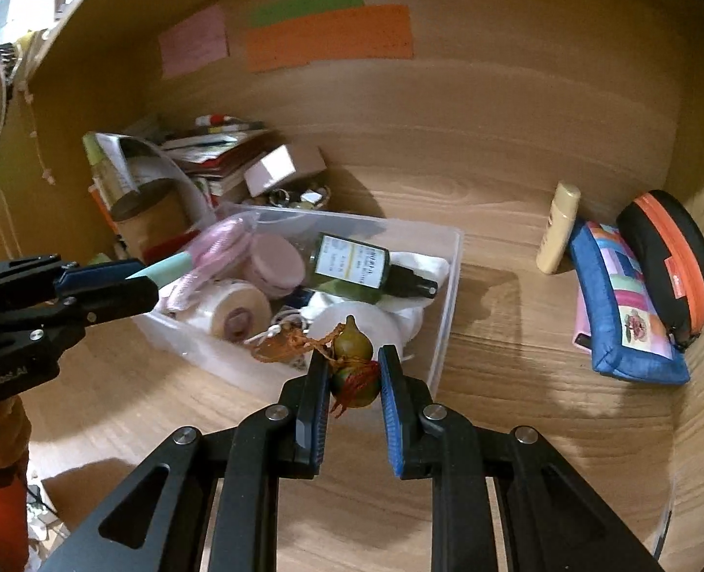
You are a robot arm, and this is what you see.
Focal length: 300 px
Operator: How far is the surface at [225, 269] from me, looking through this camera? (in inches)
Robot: Looking through the camera, the surface at [225, 269] is about 8.7 inches away.
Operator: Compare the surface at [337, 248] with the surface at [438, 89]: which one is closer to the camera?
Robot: Weighing the surface at [337, 248] against the surface at [438, 89] for camera distance, the nearer is the surface at [337, 248].
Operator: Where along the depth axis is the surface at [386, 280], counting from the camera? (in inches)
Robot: The depth of the surface at [386, 280] is 7.7 inches.
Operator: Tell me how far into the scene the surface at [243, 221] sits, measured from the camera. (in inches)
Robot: The z-distance from the camera to the surface at [243, 221] is 9.6 inches.
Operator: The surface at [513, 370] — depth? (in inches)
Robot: The surface at [513, 370] lies at roughly 8.4 inches from the camera.
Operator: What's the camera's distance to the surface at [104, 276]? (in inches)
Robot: By my estimate, the surface at [104, 276] is 4.9 inches from the camera.
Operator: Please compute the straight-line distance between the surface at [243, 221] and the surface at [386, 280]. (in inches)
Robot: The Euclidean distance from the surface at [243, 221] to the surface at [386, 280] measures 5.4 inches.
